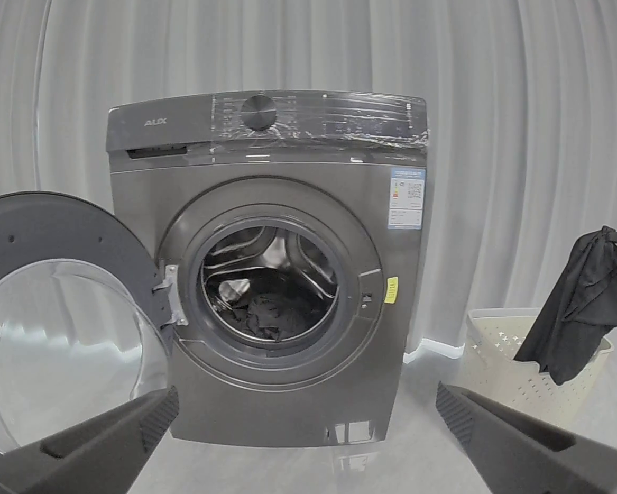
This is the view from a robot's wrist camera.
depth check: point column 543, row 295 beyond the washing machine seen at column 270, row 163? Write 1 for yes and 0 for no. 1
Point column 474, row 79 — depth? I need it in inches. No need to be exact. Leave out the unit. 32
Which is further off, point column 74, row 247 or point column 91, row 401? point column 91, row 401
